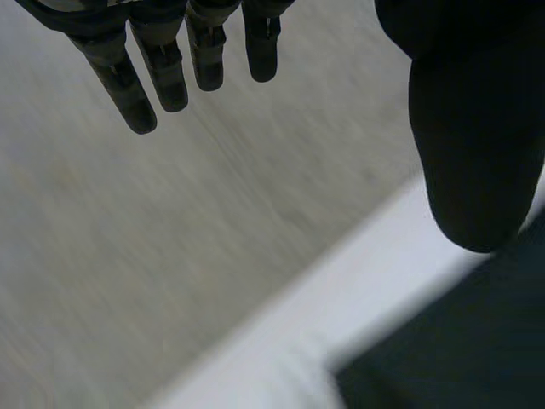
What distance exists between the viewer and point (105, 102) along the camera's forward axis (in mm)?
563

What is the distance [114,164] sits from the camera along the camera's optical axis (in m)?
0.56

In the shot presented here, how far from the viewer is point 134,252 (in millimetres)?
567

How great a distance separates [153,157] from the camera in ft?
1.91

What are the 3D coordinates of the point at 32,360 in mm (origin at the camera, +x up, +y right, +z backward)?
(-240, -379, -522)

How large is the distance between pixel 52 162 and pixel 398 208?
616 millimetres

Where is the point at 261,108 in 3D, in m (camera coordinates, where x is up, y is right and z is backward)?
(0.188, -0.022, -0.637)

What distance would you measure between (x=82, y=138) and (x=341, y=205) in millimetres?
484

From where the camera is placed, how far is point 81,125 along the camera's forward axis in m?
0.55

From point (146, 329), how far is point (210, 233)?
19.4cm

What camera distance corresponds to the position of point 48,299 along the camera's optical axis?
529 mm

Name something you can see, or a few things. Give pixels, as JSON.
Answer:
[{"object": "shorts", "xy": [460, 349]}]

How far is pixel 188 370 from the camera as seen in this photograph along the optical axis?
0.58 meters

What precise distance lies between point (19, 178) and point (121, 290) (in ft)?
0.79

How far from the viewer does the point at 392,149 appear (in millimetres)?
713
